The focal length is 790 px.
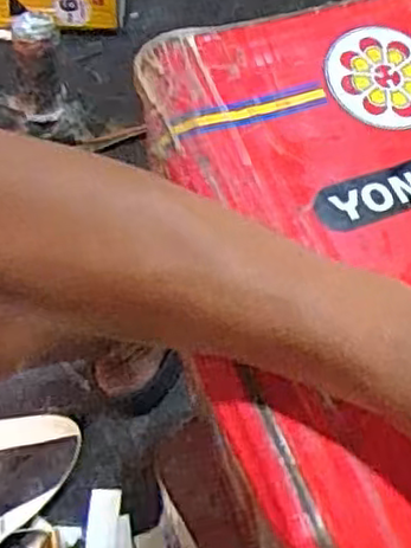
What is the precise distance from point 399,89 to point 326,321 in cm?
18.1

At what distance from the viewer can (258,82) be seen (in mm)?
402

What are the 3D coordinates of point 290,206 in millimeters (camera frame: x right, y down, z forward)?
(40, -32, 369)

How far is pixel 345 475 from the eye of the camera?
29.9cm

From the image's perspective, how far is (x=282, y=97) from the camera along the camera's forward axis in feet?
1.31

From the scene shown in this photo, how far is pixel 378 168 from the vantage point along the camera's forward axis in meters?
0.38

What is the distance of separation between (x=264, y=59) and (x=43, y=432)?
489 mm

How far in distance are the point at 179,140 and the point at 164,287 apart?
0.11m

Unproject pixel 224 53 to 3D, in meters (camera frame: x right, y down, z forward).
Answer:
(0.010, -0.115, 0.404)

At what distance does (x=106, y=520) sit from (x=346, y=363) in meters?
0.52

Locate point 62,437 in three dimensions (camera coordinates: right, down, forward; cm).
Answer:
(-13.1, 14.9, 78.1)

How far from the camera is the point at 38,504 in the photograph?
2.471 feet

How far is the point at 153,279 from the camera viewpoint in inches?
11.73

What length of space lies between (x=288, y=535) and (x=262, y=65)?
23.1 cm

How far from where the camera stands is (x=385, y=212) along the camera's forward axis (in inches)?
14.61

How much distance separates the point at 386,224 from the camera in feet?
1.21

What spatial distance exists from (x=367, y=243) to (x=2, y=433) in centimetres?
51.6

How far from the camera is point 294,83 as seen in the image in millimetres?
403
